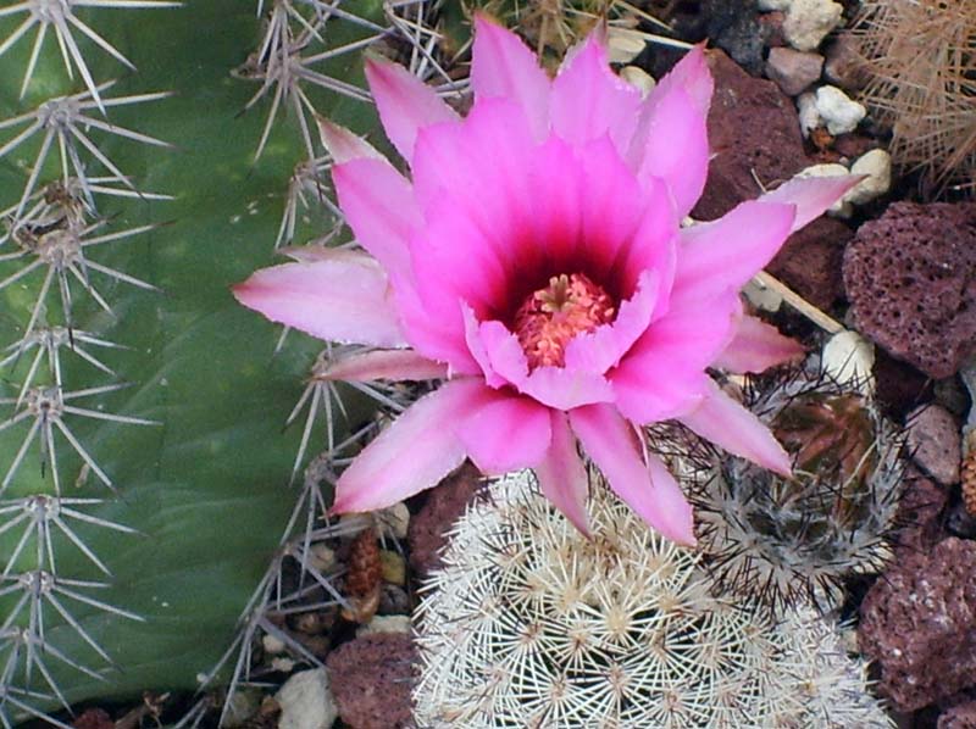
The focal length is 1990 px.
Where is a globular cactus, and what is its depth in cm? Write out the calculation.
Pixel: (805, 505)
Opposite edges: (752, 597), (854, 385)
Apparent size = sqrt((854 - 752)^2 + (597 - 385)^2) = 235 px
Actual size: about 3.7 cm
Depth = focal length * actual size / apparent size = 1990 * 3.7 / 235 = 31.3 cm
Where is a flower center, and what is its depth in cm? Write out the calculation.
Pixel: (560, 317)
Opposite edges: (522, 349), (599, 287)
Apparent size = sqrt((599 - 522)^2 + (349 - 287)^2) = 99 px
Actual size: about 1.4 cm
Depth = focal length * actual size / apparent size = 1990 * 1.4 / 99 = 28.1 cm
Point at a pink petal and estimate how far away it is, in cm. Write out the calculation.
Pixel: (328, 299)
Opposite edges: (236, 285), (395, 312)
Apparent size = sqrt((395 - 236)^2 + (312 - 285)^2) = 161 px
Actual size: about 2.2 cm
Depth = focal length * actual size / apparent size = 1990 * 2.2 / 161 = 27.2 cm
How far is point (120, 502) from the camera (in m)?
0.370
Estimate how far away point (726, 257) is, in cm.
26.7
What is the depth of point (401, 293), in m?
0.262
